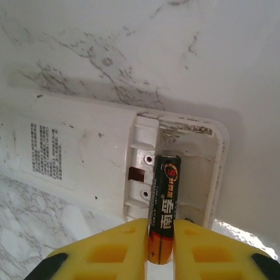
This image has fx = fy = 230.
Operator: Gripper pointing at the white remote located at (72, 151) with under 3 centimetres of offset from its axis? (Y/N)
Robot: N.
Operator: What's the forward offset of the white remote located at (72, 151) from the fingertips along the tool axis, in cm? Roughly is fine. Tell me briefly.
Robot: Approx. 2 centimetres.
